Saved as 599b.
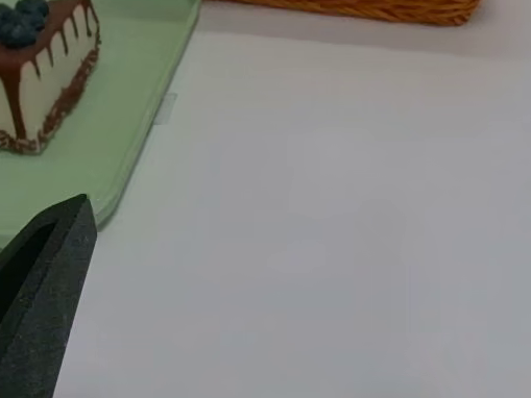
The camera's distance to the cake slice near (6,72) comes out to 30 cm.
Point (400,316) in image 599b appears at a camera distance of 25 cm.
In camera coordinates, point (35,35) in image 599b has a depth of 31 cm.
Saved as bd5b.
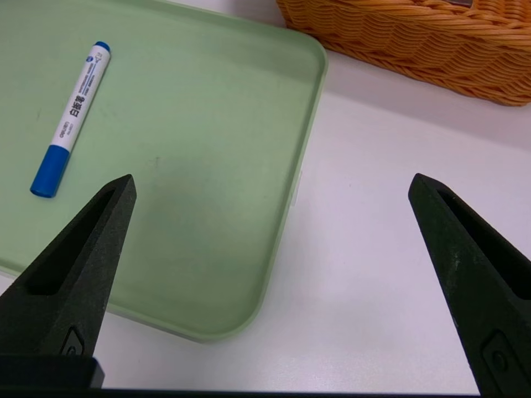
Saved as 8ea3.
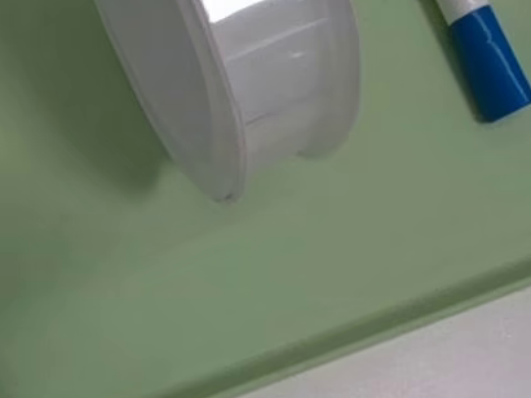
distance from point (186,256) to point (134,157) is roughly 4 cm
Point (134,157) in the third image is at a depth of 28 cm.
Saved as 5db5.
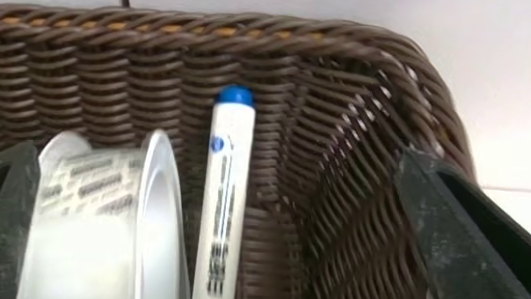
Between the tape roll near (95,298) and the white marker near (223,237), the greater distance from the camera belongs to the white marker.
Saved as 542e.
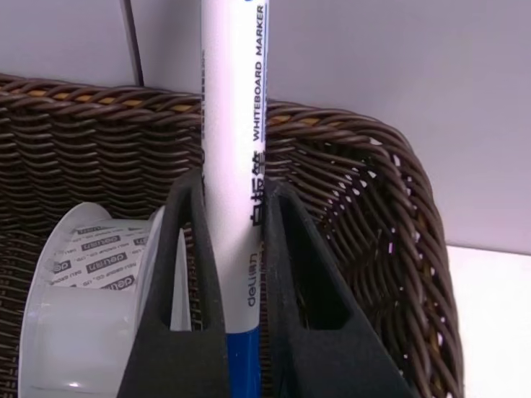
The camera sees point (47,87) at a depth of 19 cm.
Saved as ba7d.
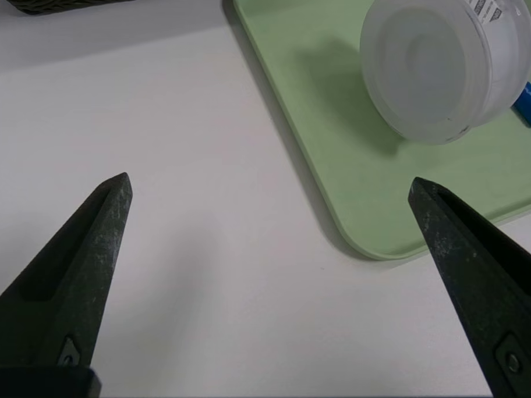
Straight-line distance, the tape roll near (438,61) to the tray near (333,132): 8 cm.
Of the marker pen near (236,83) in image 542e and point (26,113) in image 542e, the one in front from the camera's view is the marker pen near (236,83) in image 542e.
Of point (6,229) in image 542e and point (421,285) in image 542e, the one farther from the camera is point (6,229) in image 542e.
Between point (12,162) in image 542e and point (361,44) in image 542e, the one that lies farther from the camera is point (12,162) in image 542e.
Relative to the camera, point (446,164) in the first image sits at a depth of 33 cm.
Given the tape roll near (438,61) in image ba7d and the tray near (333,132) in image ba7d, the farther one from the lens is the tray.
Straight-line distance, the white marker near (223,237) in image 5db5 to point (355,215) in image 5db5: 6 cm.
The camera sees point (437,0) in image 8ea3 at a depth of 31 cm.
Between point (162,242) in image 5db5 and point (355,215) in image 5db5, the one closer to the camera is point (162,242) in image 5db5.
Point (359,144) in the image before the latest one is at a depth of 19 cm.
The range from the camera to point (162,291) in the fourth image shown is 20 cm.
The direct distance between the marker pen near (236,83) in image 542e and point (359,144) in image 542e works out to 10 cm.
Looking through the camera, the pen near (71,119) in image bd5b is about 27 cm away.
